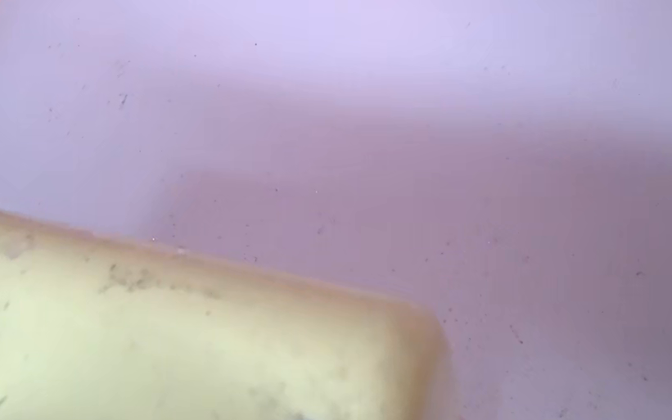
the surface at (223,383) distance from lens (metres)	0.090
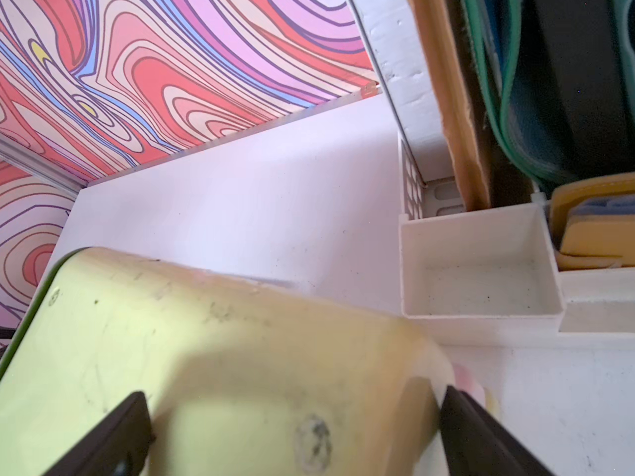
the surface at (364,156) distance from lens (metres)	0.399
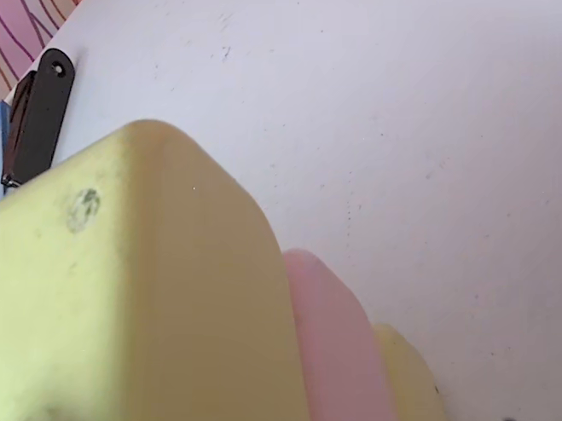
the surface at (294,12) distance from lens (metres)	0.489
